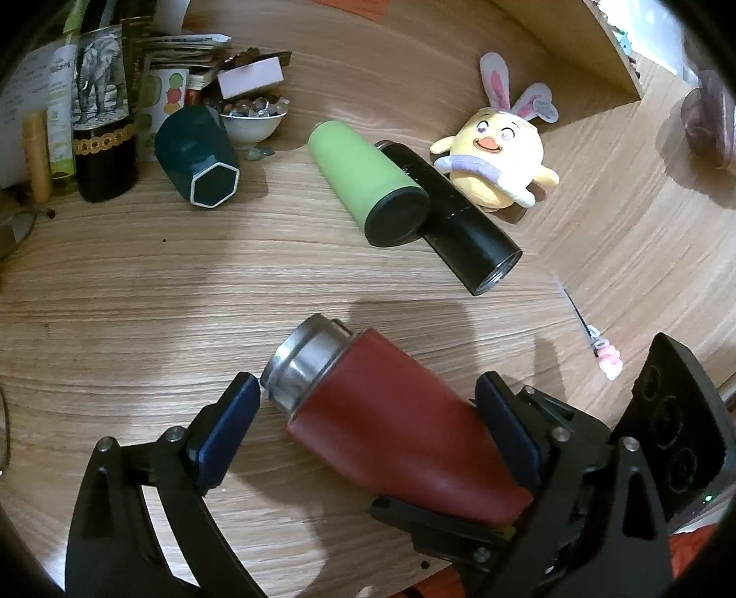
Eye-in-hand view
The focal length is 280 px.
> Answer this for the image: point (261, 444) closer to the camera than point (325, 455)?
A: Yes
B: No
B: No
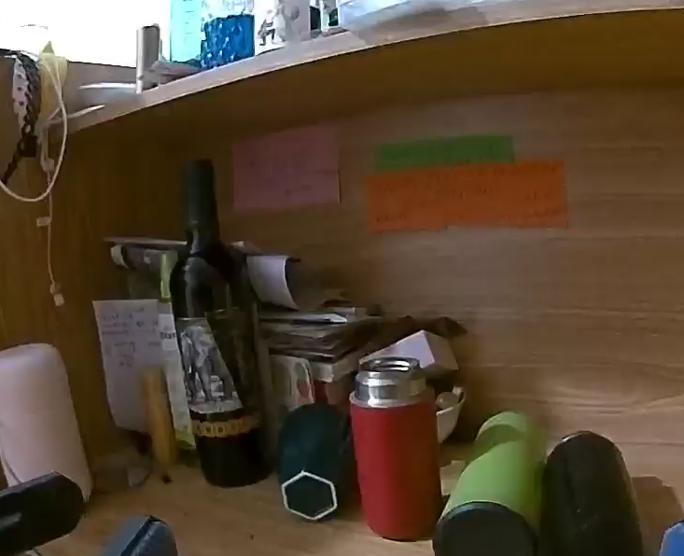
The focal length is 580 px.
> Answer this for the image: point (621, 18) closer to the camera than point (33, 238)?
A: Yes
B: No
A: Yes
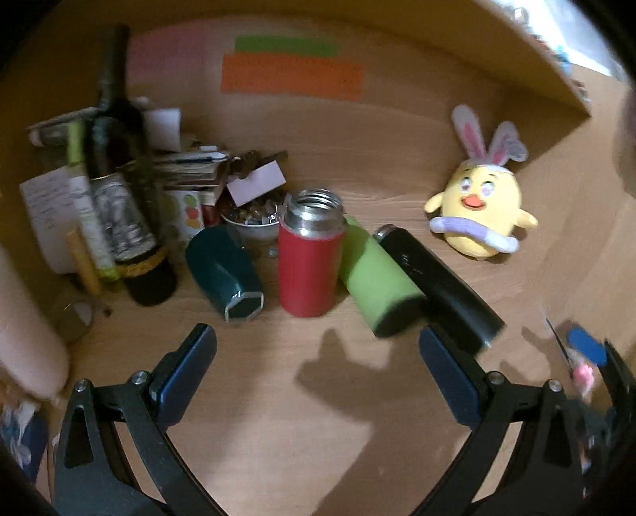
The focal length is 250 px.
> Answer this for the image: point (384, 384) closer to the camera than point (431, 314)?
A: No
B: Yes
B: Yes
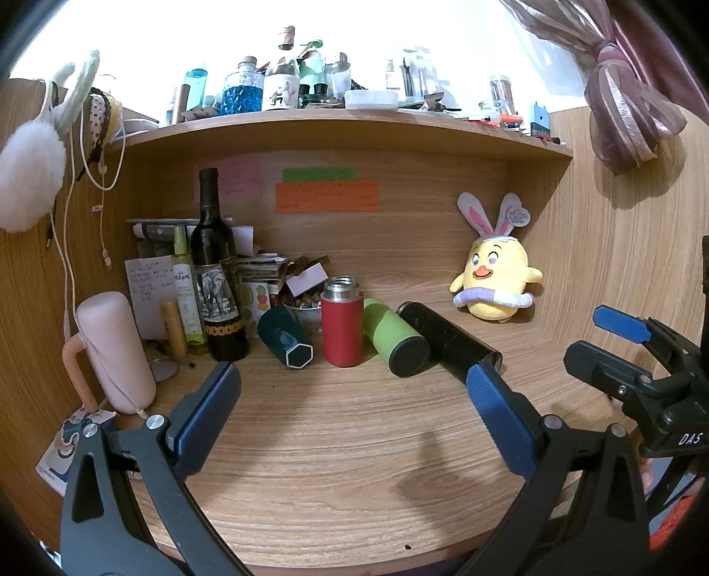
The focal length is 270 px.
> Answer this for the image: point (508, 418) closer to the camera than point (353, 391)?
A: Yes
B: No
A: Yes
